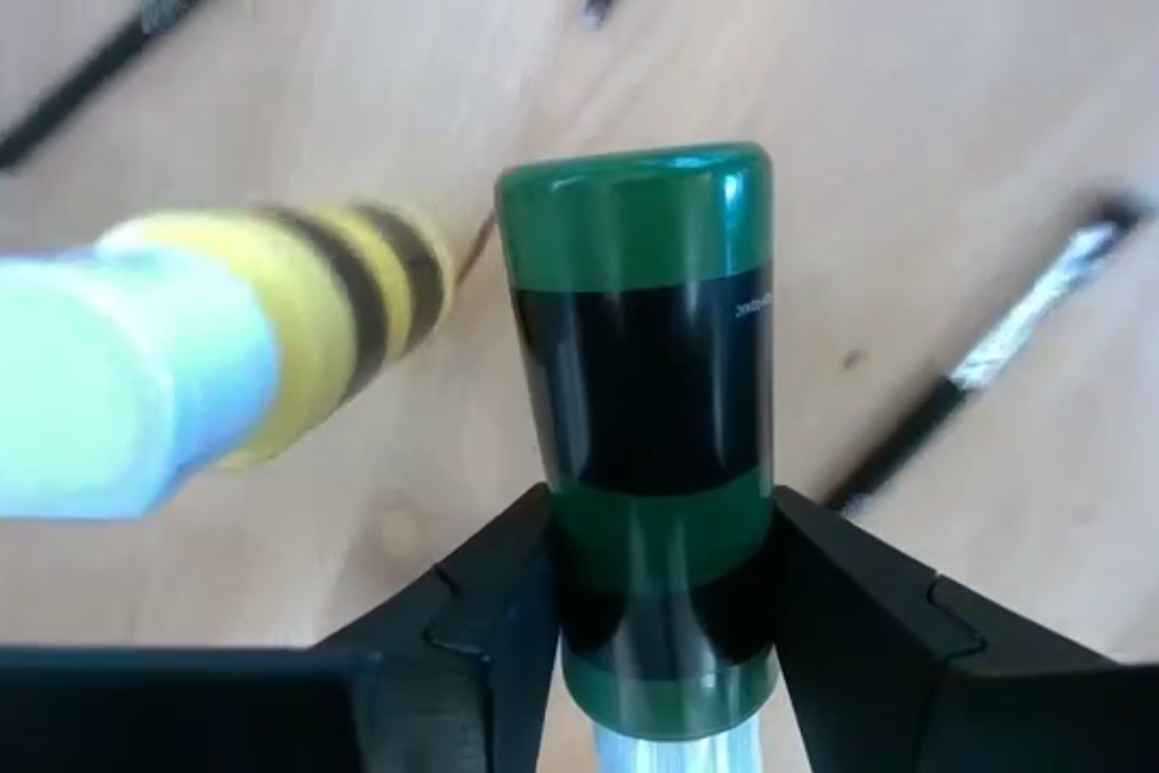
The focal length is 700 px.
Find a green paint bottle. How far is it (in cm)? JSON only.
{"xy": [634, 226], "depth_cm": 7.3}
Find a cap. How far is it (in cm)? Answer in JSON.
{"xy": [89, 357], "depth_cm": 6.2}
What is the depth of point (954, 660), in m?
0.058
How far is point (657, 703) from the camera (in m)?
0.090
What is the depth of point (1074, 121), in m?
0.143
